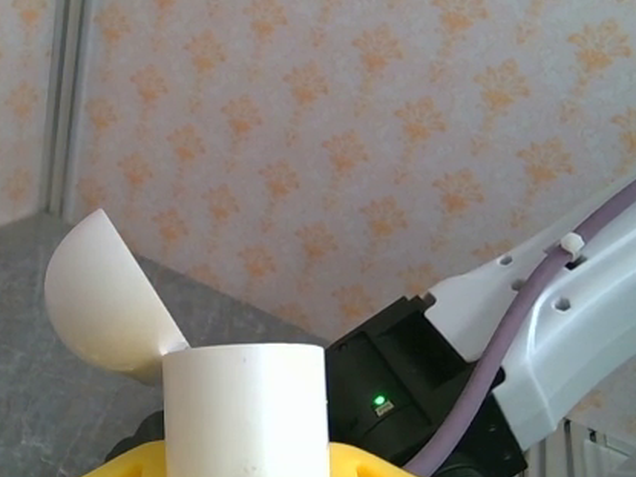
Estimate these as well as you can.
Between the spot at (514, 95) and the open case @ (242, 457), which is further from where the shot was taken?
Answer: the spot at (514, 95)
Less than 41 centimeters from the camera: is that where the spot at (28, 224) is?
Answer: no
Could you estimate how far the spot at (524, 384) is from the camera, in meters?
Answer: about 0.233 meters
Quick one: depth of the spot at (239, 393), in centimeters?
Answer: about 6.8 centimeters
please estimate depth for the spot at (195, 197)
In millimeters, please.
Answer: about 833 millimeters
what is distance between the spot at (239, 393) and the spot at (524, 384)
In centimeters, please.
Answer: about 19.0 centimeters
